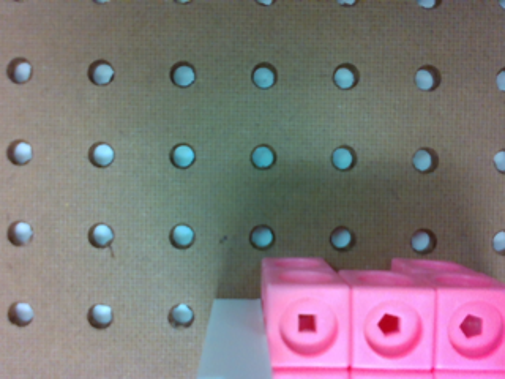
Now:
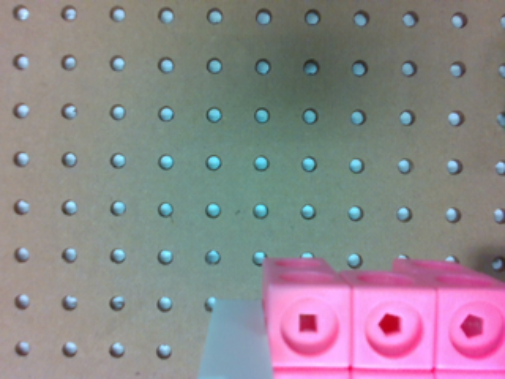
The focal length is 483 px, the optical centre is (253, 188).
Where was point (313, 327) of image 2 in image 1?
moved
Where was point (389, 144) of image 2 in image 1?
[479, 124]
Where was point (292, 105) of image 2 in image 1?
[316, 57]
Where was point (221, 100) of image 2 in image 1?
[195, 49]
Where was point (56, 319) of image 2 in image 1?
out of view
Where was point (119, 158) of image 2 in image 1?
[22, 149]
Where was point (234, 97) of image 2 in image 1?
[217, 44]
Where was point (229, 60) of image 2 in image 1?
out of view
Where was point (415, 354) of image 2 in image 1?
moved
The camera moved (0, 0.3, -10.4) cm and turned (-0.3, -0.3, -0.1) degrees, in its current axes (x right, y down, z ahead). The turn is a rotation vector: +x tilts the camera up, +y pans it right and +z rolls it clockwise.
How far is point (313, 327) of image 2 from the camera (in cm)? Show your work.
Same point in image 1: it moved, so can't triangulate
Depth ~ 11.1 cm
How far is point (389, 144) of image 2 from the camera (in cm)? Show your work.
Same point in image 1: (479, 124)
Lens distortion: small
Without the rotation = (479, 124) rotated by (0.3, 0.3, 0.1) degrees = (482, 122)
Disparity in x = 482 - 389 = 93 px
Pixels from centre = 482 - 253 = 229 px
Depth = (focal length * move right - pixels from centre * move ahead) / disparity = (483 * 0 - 229 * (-10.4)) / 93 = (0 - (-2381.6)) / 93 = 2381.6 / 93 = 25.6 cm
